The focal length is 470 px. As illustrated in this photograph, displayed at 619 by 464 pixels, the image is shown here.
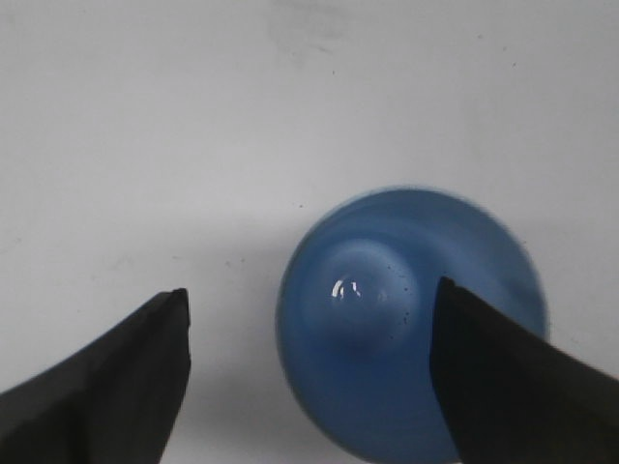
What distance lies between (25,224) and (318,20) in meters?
0.158

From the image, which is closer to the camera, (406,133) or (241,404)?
(241,404)

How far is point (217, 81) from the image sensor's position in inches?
8.53

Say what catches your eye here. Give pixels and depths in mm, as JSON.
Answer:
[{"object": "cup", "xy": [387, 320], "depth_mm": 207}]

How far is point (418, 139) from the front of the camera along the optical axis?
22.1 cm

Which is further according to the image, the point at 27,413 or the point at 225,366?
the point at 225,366

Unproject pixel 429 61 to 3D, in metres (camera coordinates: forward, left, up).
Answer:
(0.227, -0.057, 0.071)

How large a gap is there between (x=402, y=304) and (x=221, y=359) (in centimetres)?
8.2

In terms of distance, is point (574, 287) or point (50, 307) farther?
point (574, 287)

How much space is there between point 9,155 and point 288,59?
5.06 inches

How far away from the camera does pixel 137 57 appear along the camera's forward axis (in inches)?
8.46

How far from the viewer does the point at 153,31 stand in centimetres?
21.7

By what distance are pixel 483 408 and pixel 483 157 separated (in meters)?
0.152

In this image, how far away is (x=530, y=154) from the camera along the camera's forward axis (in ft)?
0.737

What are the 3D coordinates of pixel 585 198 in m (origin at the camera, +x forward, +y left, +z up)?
(0.224, -0.129, 0.006)

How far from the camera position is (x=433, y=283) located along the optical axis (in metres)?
0.198

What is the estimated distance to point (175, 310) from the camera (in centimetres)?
10.9

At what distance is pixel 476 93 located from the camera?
22.6 cm
